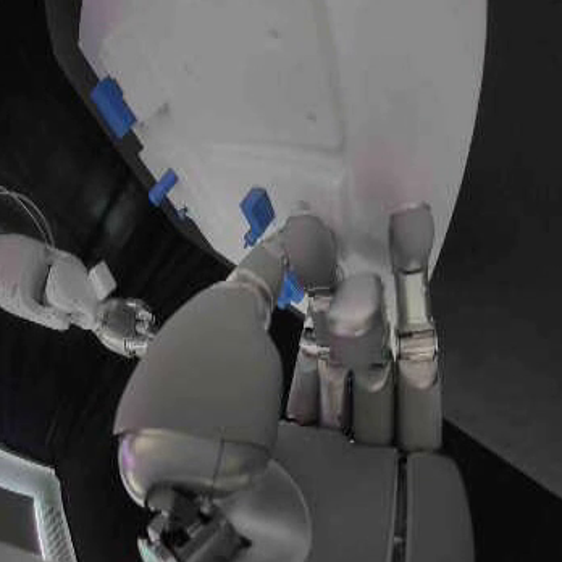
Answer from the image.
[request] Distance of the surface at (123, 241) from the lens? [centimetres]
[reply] ~104.3 centimetres
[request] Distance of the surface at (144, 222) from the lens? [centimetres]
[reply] ~111.8 centimetres
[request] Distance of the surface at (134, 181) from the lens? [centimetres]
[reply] ~95.7 centimetres
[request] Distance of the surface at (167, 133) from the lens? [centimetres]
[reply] ~19.6 centimetres
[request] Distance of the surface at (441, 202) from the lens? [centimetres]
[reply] ~8.2 centimetres
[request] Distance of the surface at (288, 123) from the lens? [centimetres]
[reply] ~10.3 centimetres
